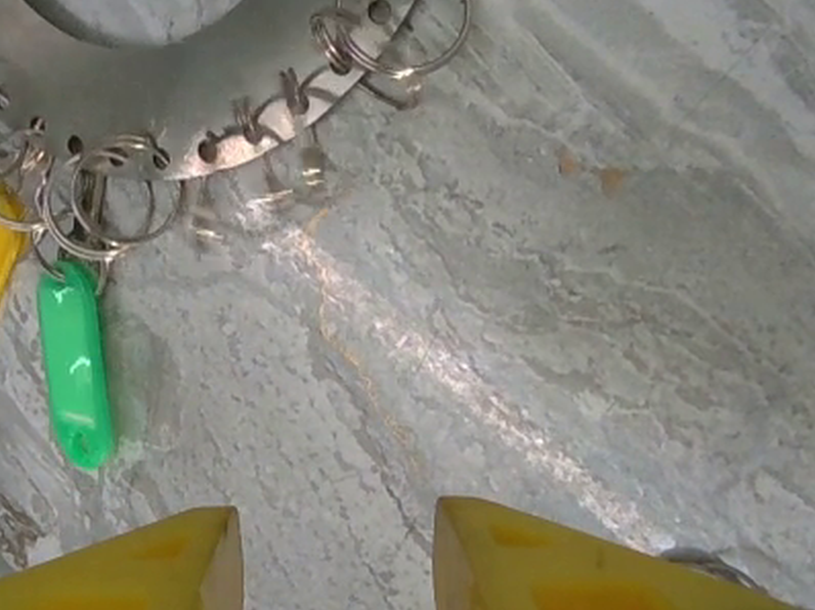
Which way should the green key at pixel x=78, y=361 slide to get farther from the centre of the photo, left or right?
left
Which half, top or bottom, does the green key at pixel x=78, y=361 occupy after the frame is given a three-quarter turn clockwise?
bottom
